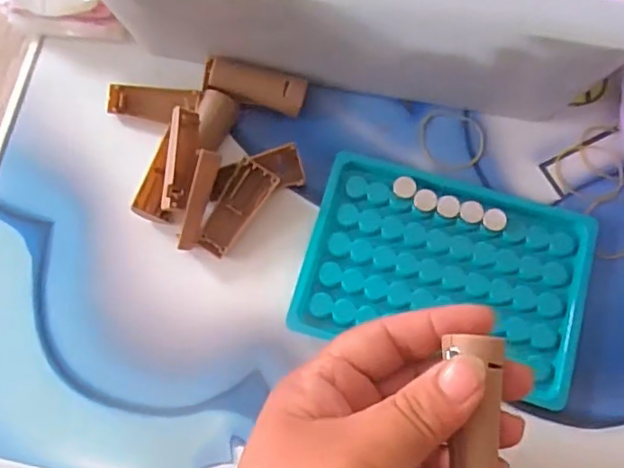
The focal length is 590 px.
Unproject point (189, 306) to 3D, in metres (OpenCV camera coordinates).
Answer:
(-0.061, 0.036, 0.292)

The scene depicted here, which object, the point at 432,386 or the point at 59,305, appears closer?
the point at 432,386

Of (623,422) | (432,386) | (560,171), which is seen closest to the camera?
(432,386)

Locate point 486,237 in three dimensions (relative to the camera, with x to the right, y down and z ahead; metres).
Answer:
(0.086, 0.002, 0.295)

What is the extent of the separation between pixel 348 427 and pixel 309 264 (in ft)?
0.344

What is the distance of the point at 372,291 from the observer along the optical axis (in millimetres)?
288

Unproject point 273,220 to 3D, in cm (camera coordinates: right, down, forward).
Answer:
(-2.0, -0.7, 30.0)

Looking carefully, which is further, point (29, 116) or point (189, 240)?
point (29, 116)

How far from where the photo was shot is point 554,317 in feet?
0.931

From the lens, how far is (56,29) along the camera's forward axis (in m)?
0.341

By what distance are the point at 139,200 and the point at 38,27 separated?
12.9 centimetres

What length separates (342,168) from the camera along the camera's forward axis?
0.299m

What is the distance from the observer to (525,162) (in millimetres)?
310

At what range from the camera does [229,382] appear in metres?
0.281

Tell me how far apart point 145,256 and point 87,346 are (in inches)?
2.04

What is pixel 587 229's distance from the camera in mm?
292

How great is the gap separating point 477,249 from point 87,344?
0.644 feet

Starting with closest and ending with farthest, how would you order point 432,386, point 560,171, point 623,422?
1. point 432,386
2. point 623,422
3. point 560,171

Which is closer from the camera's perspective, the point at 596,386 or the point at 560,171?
the point at 596,386

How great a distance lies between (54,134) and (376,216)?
0.584ft

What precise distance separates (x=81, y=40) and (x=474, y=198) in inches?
9.31

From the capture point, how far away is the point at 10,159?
0.312 meters

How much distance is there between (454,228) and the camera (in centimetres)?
29.8
